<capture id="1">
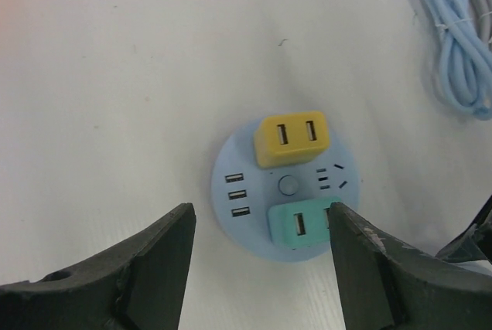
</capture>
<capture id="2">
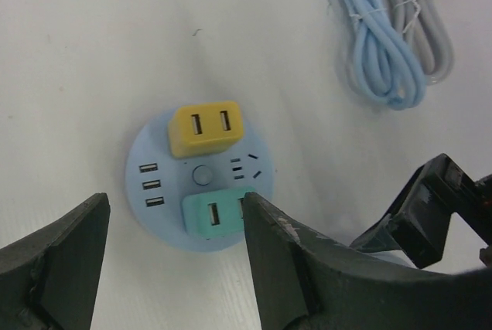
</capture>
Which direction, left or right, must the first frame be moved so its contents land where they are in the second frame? left
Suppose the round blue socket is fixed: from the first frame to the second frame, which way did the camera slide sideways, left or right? right
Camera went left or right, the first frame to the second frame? right
